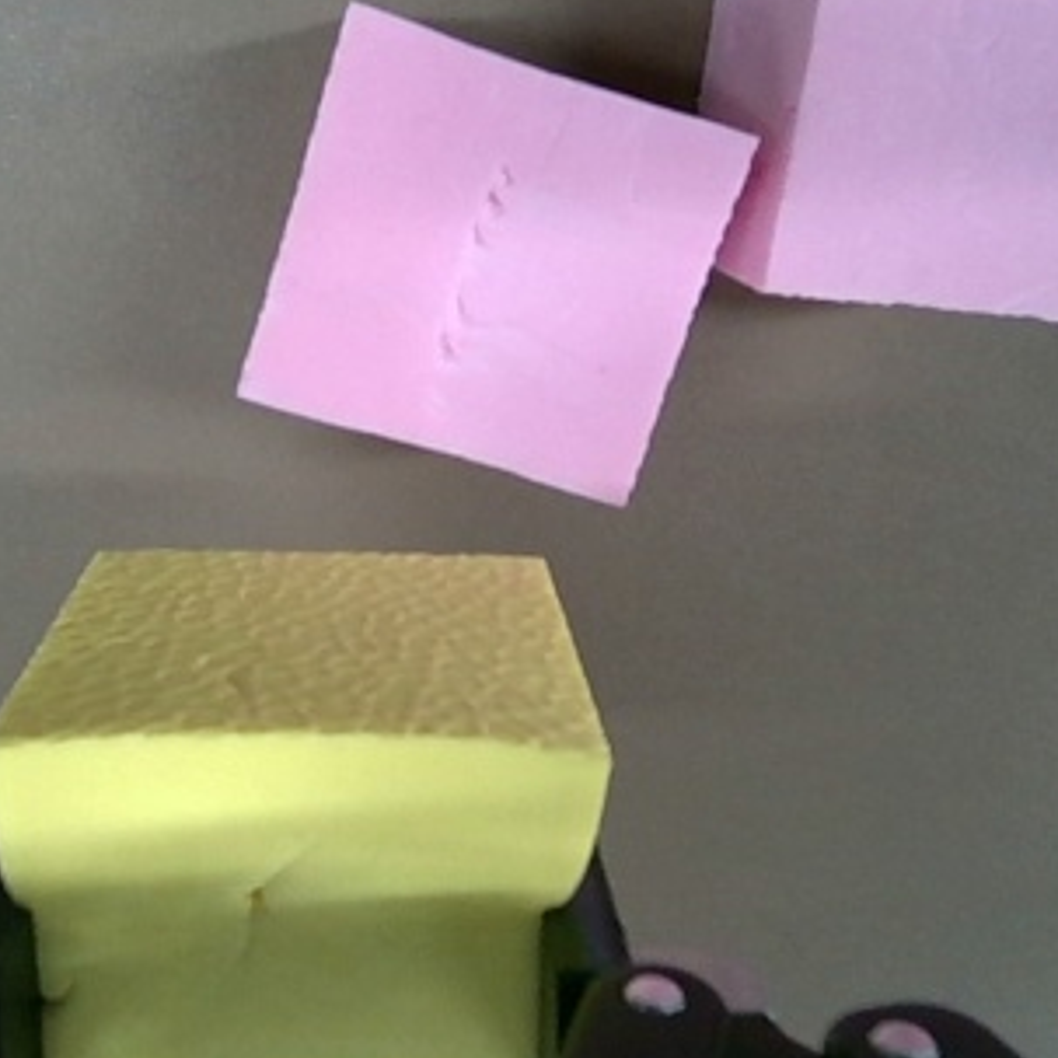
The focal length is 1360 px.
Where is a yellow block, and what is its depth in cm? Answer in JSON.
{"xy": [295, 783], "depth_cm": 13.0}
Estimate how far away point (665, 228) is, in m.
0.20
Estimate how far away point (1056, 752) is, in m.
0.29
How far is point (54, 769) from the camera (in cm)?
12.8
